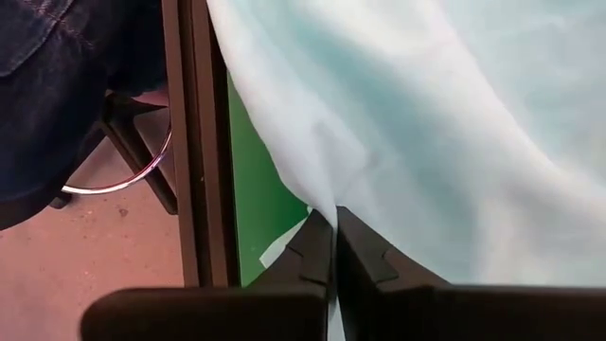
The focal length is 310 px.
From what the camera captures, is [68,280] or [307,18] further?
[68,280]

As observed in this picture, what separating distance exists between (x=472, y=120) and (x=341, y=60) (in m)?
0.060

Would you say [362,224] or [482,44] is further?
[482,44]

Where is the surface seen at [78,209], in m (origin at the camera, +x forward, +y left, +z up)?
(1.022, 0.750, -0.128)

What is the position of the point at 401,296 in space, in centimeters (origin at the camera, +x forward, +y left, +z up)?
(5.2, -1.7, -2.1)

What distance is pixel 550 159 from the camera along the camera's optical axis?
0.436 ft

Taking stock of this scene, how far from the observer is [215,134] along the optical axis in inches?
5.13

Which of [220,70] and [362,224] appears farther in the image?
[220,70]

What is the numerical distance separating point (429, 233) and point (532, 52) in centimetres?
8.8

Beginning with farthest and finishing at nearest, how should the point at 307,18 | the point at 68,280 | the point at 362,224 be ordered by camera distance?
the point at 68,280
the point at 307,18
the point at 362,224

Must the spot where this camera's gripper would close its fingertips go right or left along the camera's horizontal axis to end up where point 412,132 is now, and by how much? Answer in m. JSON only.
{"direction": "right", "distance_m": 0.036}

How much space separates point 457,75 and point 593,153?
7.1 centimetres

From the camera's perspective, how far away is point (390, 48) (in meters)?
0.123

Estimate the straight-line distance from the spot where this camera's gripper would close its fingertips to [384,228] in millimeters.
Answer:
35

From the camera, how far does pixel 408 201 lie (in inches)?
5.30

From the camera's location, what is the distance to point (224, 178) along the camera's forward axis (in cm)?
13.4

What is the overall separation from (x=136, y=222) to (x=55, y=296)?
15.00 inches

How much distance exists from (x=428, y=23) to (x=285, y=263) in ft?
0.373

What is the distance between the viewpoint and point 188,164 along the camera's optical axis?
13.3cm

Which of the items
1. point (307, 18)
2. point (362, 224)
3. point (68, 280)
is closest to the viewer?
point (362, 224)

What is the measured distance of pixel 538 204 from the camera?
132mm

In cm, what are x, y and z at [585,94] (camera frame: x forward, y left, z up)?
(12.9, -12.1, 3.3)

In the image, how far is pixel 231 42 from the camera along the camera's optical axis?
0.385 ft

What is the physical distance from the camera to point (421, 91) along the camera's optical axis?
0.413 ft

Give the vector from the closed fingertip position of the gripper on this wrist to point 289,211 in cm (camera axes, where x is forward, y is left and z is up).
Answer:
(2.6, 1.6, 0.1)

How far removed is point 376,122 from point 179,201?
9.2 cm

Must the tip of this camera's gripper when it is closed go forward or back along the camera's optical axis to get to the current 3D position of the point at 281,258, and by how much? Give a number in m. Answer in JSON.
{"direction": "back", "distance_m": 0.041}
